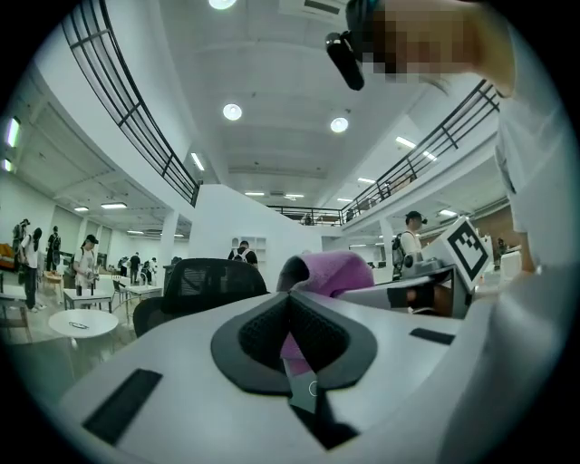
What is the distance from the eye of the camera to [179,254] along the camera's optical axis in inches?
163.73

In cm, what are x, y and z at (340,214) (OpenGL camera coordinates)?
(220.1, 58.6, -556.7)

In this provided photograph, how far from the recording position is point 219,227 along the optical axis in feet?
10.796

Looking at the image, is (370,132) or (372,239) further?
(372,239)

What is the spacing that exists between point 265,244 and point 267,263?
0.465 metres

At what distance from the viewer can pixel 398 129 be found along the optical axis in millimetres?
3125

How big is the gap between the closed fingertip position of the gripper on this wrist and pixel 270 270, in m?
3.219

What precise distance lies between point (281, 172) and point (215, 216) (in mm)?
3586

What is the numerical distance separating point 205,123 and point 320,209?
16.467 ft

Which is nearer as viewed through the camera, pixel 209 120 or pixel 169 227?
pixel 169 227

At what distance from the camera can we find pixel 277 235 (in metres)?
3.468

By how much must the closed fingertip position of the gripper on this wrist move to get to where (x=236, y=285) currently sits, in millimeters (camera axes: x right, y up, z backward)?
(-177, -131, -299)

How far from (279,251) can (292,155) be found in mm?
3745

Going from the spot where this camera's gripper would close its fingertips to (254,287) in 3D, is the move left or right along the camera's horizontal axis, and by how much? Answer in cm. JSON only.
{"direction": "left", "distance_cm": 12.4}

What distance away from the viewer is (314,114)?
11.078 feet

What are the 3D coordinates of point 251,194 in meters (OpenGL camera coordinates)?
(-1.957, 1.796, -7.018)

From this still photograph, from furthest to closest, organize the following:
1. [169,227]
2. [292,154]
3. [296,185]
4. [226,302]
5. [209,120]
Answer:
[296,185] → [292,154] → [209,120] → [169,227] → [226,302]

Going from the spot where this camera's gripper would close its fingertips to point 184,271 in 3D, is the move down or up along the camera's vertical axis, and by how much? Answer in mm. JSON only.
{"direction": "down", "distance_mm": 61}

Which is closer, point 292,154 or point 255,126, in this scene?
point 255,126

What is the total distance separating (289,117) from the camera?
11.456ft

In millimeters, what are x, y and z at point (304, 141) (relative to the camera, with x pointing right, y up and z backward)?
(583, 3035, -4320)

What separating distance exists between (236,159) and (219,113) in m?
1.998

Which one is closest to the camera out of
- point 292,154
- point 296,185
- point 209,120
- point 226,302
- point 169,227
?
point 226,302

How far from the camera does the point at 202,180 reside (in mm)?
3755

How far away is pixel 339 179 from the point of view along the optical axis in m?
5.878

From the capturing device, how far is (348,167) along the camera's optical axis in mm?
5183

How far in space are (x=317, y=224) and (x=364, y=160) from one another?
314.3 cm
